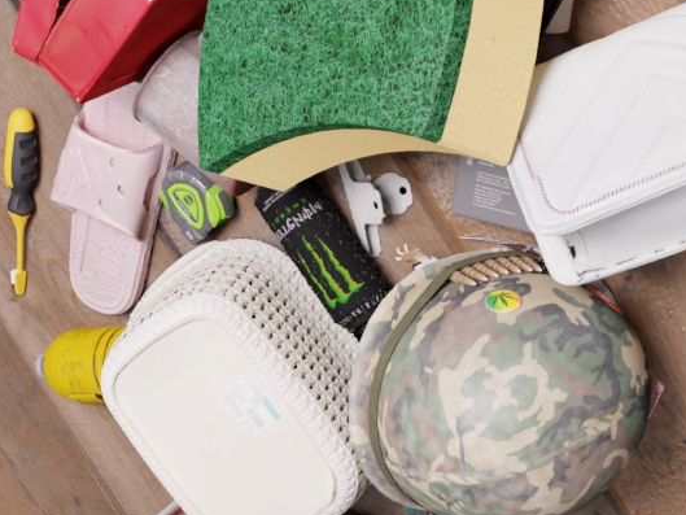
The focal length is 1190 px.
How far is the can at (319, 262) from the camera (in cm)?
94.6
